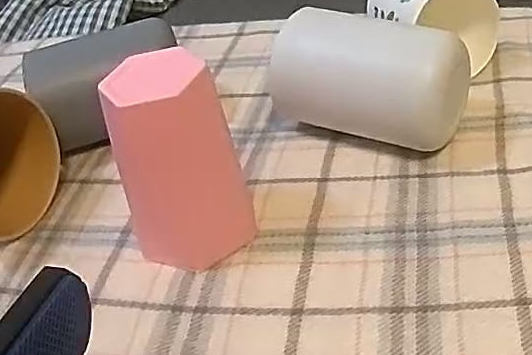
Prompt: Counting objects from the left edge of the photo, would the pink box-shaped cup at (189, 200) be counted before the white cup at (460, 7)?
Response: yes

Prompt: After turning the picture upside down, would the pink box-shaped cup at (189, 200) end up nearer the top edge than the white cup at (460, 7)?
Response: yes

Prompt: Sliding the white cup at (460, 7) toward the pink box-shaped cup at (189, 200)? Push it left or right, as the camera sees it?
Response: left

